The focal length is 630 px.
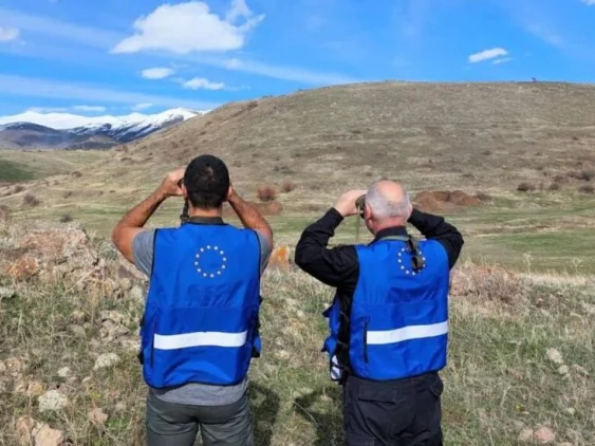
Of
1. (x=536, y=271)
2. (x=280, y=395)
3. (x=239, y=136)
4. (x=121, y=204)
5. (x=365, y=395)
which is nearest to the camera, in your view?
(x=365, y=395)

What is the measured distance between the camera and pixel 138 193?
144 ft

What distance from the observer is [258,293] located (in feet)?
10.8

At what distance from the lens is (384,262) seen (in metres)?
3.28

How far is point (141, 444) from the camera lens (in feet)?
14.6

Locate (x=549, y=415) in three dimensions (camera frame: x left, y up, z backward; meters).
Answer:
(-2.15, -1.65, -5.51)

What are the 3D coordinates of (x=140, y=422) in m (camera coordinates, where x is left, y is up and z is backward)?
(1.18, -1.49, -4.71)

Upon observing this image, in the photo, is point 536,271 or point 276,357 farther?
point 536,271

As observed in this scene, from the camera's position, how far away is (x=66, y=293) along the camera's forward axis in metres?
6.35

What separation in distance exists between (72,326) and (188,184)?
11.2 feet

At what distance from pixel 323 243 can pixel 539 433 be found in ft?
9.48

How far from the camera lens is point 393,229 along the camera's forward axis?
3406 millimetres

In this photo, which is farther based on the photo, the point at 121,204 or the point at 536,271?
the point at 121,204

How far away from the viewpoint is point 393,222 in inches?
134

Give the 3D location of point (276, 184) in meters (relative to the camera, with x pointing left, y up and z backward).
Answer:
(1.47, 2.67, -43.85)

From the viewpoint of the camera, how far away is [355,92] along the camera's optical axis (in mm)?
74607

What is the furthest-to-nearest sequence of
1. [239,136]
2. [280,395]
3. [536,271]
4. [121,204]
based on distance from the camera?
[239,136] > [121,204] > [536,271] > [280,395]

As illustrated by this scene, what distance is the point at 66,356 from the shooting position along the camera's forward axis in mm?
5423

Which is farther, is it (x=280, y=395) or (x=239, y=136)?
(x=239, y=136)

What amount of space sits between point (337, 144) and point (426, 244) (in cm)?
5240

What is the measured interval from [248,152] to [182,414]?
5351cm

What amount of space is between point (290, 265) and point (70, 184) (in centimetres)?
4530

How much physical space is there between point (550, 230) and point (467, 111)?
43.3 meters
